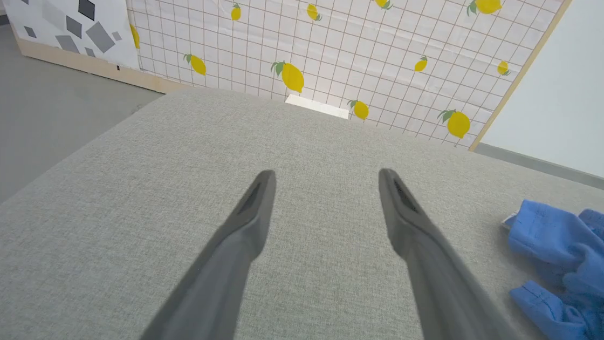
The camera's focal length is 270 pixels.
[INFO] the garment at [581, 266] distance from lens: 181 mm
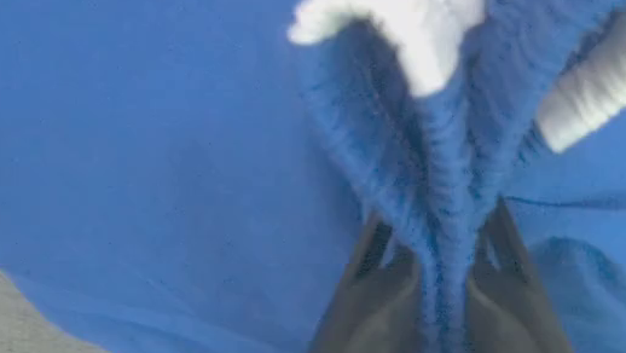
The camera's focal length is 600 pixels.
[INFO] point [112, 88] distance from lens: 164 mm
